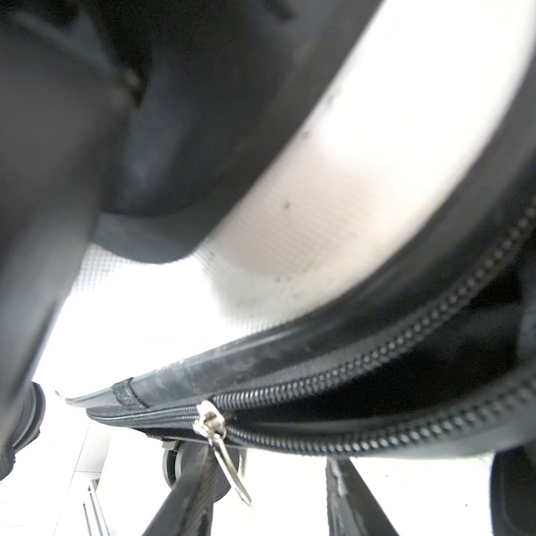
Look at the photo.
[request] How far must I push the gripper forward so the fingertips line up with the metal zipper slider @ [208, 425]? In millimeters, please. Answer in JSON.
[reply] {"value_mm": 7}
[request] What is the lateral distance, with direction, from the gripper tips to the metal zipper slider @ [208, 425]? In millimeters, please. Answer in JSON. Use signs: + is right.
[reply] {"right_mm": -16}
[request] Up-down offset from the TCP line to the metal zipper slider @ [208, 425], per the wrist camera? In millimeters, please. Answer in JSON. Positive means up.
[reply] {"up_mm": 8}
